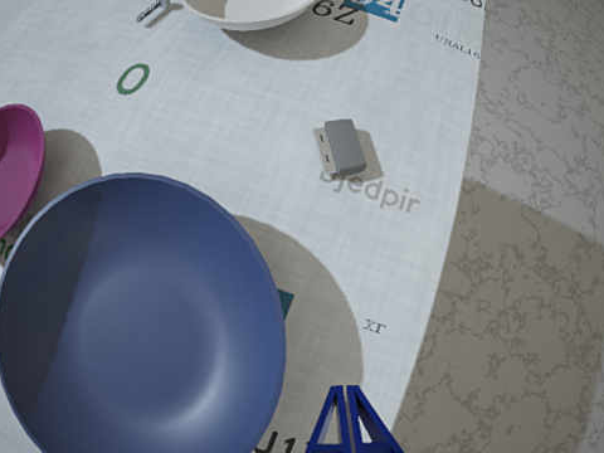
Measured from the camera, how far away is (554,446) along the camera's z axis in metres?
0.954

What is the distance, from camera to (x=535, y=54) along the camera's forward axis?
58.46 inches

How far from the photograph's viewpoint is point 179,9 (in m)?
0.253

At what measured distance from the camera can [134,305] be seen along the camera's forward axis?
18.3 centimetres

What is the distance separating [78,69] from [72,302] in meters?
0.183

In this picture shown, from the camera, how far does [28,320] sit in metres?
0.163

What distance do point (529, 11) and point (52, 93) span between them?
2409 mm

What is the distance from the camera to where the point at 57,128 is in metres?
0.217

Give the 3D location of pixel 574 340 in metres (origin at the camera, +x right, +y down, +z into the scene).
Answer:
(1.061, 0.450, 1.075)

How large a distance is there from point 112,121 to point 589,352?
1644mm

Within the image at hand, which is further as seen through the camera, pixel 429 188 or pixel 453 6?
pixel 453 6

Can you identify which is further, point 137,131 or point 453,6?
point 453,6

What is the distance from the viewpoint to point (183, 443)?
156 millimetres

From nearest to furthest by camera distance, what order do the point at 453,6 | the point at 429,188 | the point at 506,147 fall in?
the point at 429,188
the point at 453,6
the point at 506,147

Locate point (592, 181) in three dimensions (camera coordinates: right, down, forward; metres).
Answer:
(1.343, -0.210, 1.281)

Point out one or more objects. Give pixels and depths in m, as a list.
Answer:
- bolt [152, 9]: 0.243 m
- plug [339, 147]: 0.208 m
- bowl [139, 324]: 0.180 m

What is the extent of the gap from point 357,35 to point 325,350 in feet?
0.741

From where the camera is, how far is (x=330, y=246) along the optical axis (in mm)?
202
